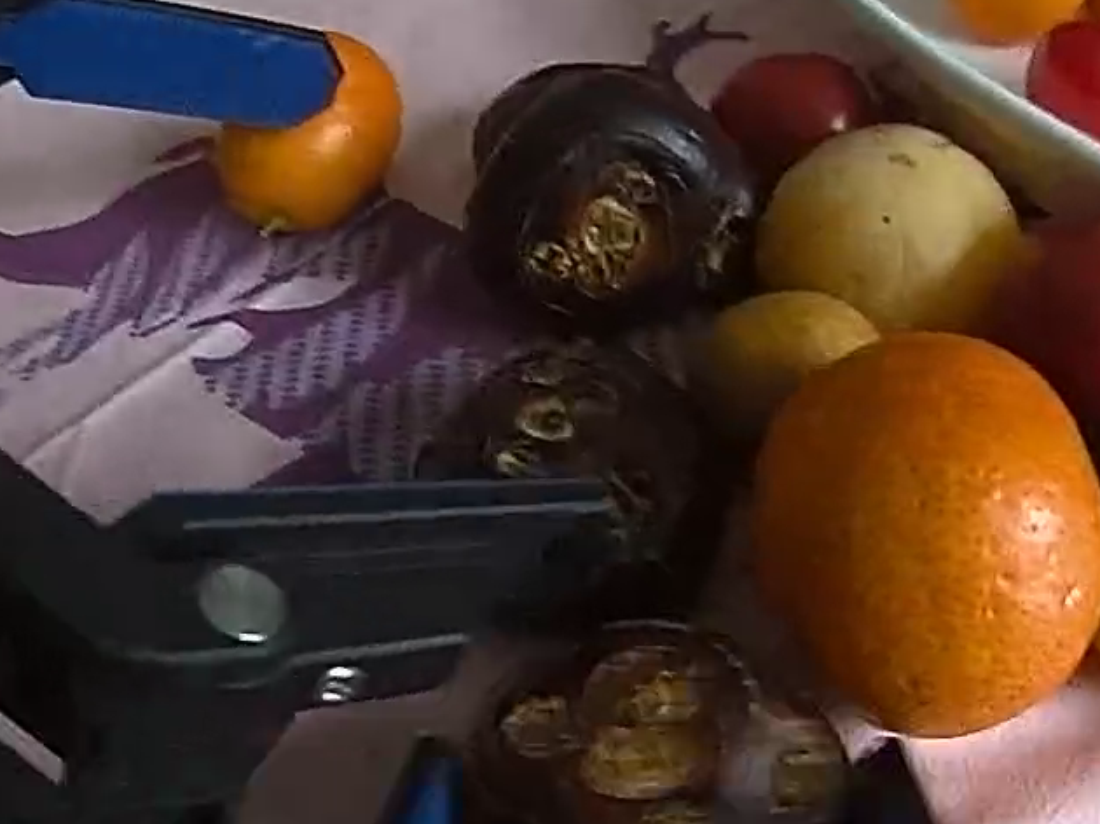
### For the quickest grab of the big round orange at pixel 924,475, should the gripper parked at the right or left edge of the picture be used?
Right

### To push the big round orange at pixel 924,475 off the farther of the photo's left and right edges, which side of it do I poke, left or right?
Right

